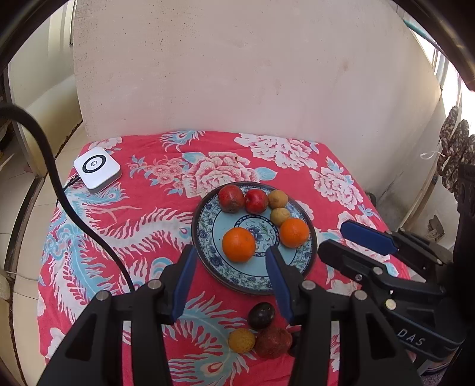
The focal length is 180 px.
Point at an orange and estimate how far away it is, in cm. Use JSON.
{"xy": [238, 240], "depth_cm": 16.6}
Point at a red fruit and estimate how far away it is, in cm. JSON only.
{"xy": [256, 200], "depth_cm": 20.8}
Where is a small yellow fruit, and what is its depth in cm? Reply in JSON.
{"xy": [241, 341], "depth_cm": 11.7}
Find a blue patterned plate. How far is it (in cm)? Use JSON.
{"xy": [248, 278], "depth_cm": 17.1}
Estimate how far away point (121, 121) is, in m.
0.263
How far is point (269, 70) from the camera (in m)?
0.256
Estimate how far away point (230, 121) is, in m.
0.327
